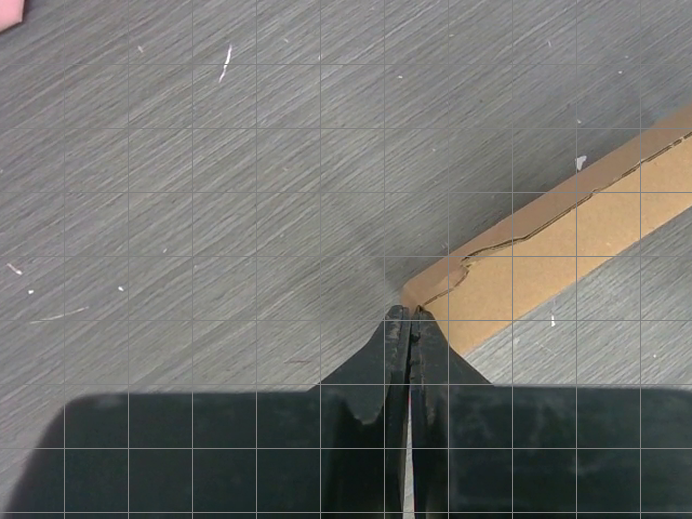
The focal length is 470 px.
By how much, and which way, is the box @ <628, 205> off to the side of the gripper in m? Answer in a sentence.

Seen from the wrist camera, the box @ <628, 205> is offset from the fingertips by 0.080 m right.

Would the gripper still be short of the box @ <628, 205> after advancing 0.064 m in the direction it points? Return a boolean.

false

